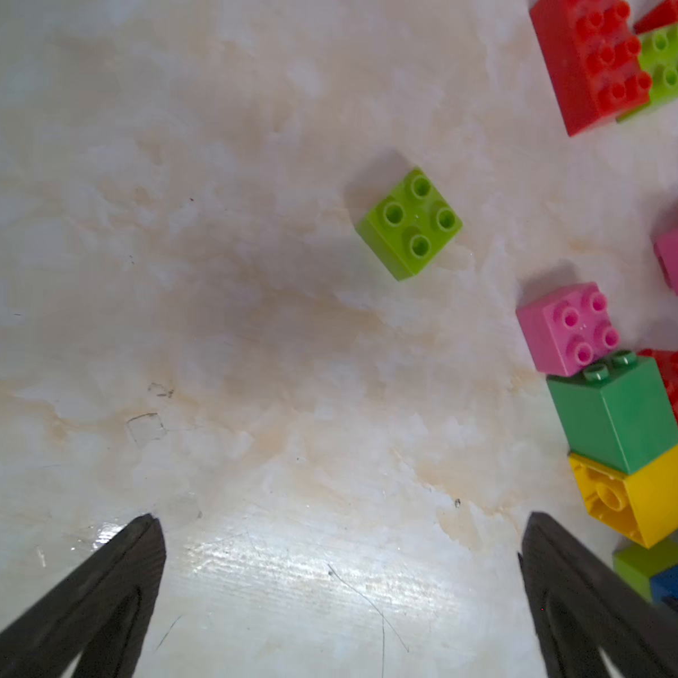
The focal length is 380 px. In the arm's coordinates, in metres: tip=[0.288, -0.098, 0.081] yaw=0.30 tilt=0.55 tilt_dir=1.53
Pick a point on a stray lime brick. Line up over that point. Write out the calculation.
Stray lime brick: at (665, 60)
Spot straight below the gripper: (302, 456)
Gap right in the image ≈ 0.175 m
Gap up in the image ≈ 0.175 m
Image right, in the arm's axes = (cos(yaw), sin(yaw)) = (cos(0.30), sin(0.30)) = (0.955, 0.296)
Image up, in the arm's axes = (-sin(yaw), cos(yaw)) = (-0.296, 0.955)
Move = gap right × image right + gap up × image up = 0.175 × (0.955, 0.296) + 0.175 × (-0.296, 0.955) = (0.115, 0.219) m
Goal = tip + move = (0.288, -0.098) + (0.115, 0.219) = (0.403, 0.121) m
Distance to move = √(0.115² + 0.219²) = 0.247 m
Already lined up (within 0.02 m)? 0.247 ≥ 0.02, so no
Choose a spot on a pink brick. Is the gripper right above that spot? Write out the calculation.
Pink brick: at (567, 328)
Spot straight below the gripper: (302, 456)
Gap right in the image ≈ 0.112 m
Gap up in the image ≈ 0.052 m
Image right, in the arm's axes = (cos(yaw), sin(yaw)) = (cos(0.30), sin(0.30)) = (0.955, 0.296)
Image up, in the arm's axes = (-sin(yaw), cos(yaw)) = (-0.296, 0.955)
Move = gap right × image right + gap up × image up = 0.112 × (0.955, 0.296) + 0.052 × (-0.296, 0.955) = (0.092, 0.083) m
Goal = tip + move = (0.288, -0.098) + (0.092, 0.083) = (0.380, -0.015) m
Distance to move = √(0.092² + 0.083²) = 0.124 m
Lined up (within 0.02 m)? 0.124 ≥ 0.02, so no
